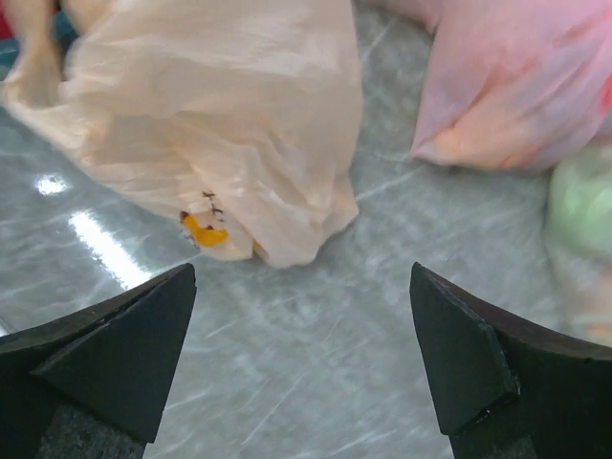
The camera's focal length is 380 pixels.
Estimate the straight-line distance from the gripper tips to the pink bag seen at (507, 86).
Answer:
27.2 centimeters
